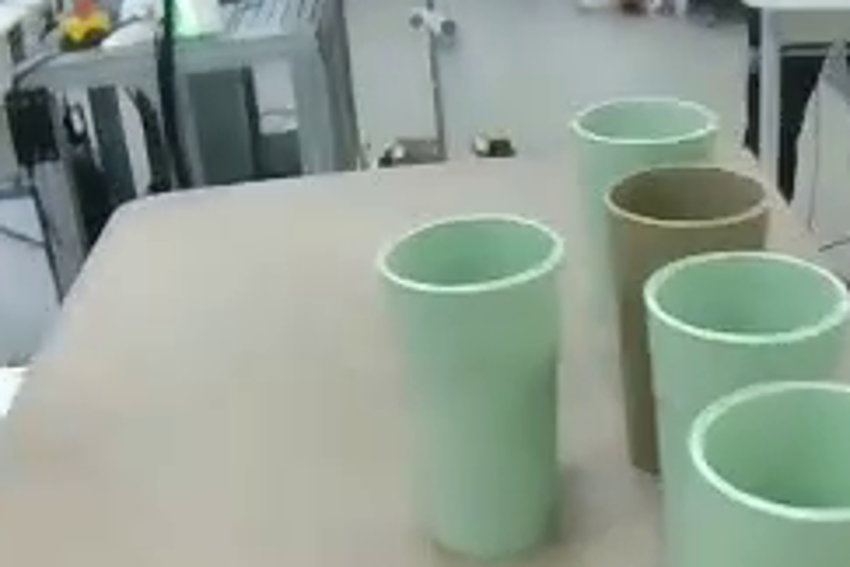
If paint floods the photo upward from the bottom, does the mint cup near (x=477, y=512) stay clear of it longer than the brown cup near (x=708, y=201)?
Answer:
No.
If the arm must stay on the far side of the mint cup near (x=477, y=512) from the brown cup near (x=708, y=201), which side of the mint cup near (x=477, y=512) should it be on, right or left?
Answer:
Left.
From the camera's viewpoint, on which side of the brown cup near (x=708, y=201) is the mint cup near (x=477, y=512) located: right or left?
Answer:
Left.
